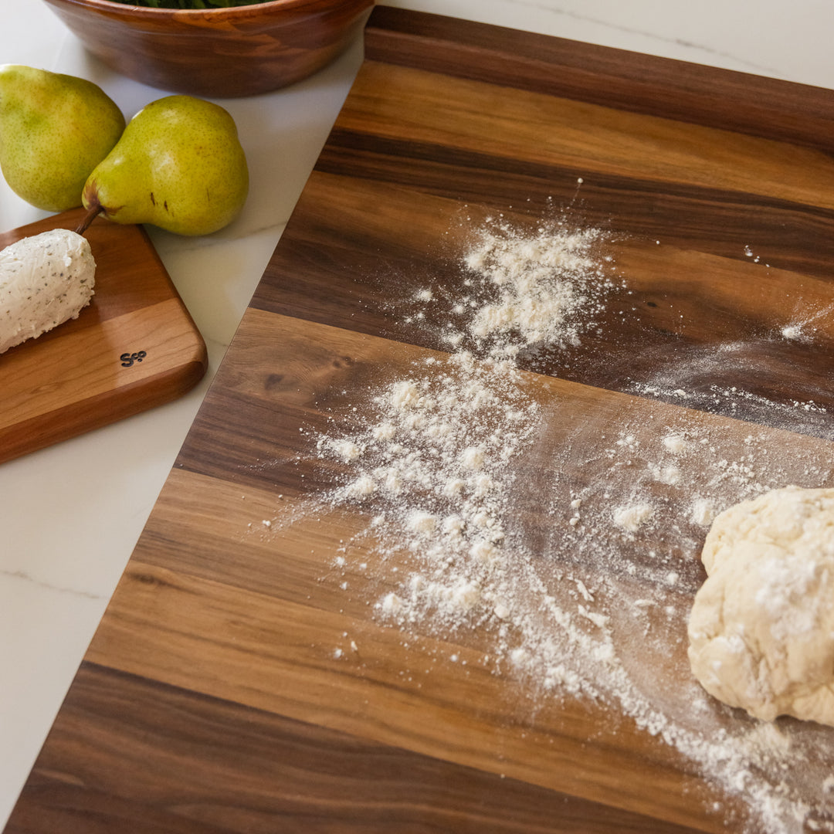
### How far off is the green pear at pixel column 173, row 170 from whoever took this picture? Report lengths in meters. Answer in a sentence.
Relative to the camera, the green pear at pixel column 173, row 170 sits at a depth of 0.594 meters.

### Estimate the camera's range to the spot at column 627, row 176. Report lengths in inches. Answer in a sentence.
The distance from the camera to the spot at column 627, row 176 is 24.9 inches.

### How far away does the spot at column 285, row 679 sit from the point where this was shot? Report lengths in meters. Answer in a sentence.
The spot at column 285, row 679 sits 0.509 meters from the camera.

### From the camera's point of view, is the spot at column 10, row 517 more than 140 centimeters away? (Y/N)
N

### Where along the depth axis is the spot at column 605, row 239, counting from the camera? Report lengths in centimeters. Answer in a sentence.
The depth of the spot at column 605, row 239 is 61.3 centimeters.

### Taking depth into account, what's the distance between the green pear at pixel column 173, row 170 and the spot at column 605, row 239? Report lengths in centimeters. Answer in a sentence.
Between the green pear at pixel column 173, row 170 and the spot at column 605, row 239, the distance is 23.1 centimeters.

